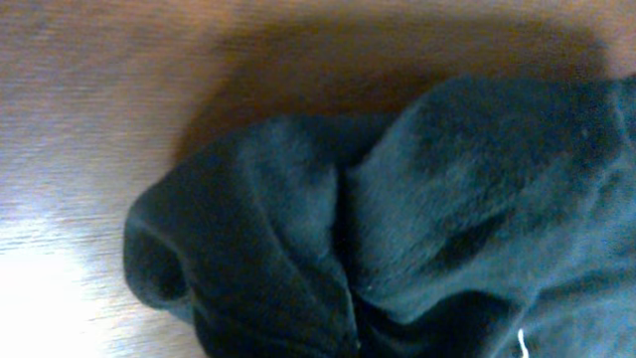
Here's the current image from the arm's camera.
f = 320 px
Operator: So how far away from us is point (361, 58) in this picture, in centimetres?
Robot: 7.5 centimetres from the camera.
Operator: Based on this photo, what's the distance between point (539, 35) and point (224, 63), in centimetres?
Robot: Best guess: 8.1 centimetres.
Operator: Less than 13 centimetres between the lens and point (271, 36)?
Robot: yes
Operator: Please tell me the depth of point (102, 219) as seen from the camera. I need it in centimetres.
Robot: 7.5 centimetres or so.
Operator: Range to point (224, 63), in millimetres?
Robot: It's about 68 millimetres away.
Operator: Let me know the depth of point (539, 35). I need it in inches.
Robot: 3.3 inches, roughly.
